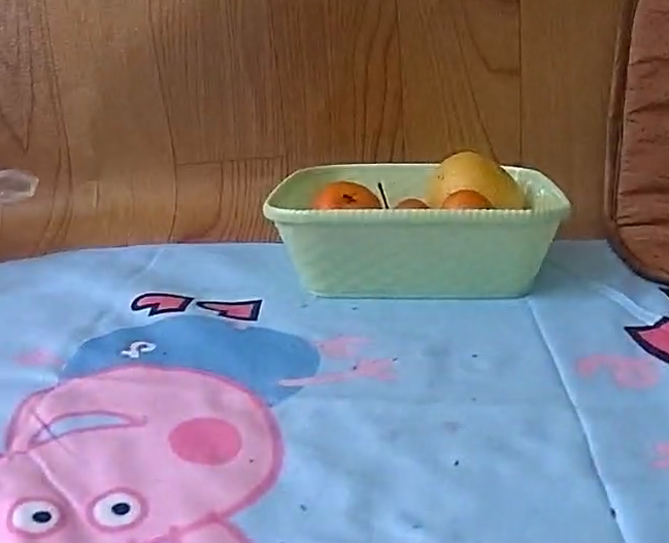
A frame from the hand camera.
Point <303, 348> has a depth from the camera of 372 millimeters.
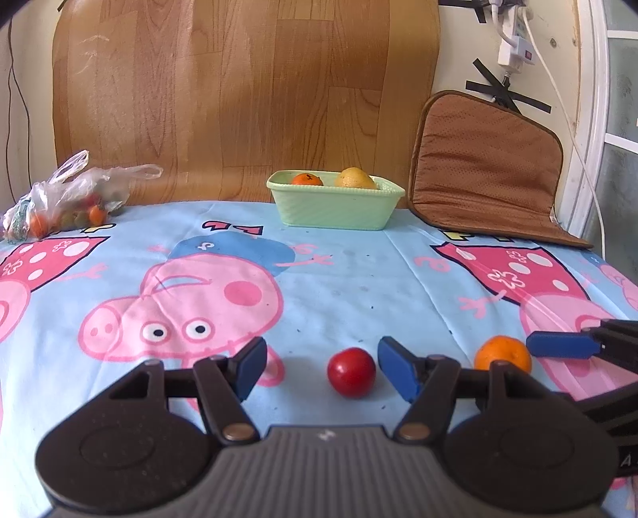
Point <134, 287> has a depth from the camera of 216 millimeters.
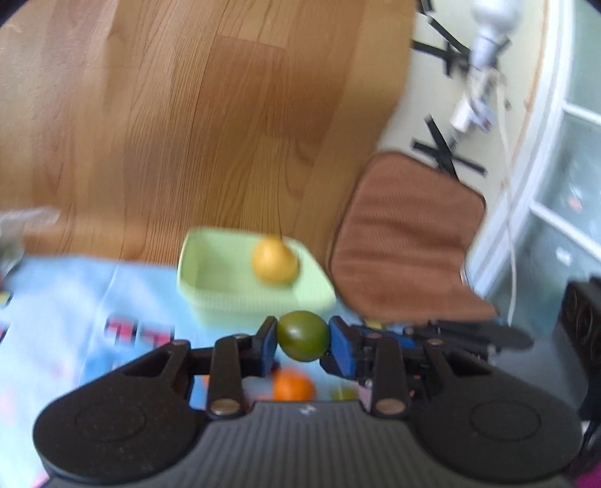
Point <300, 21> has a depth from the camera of 260 millimeters.
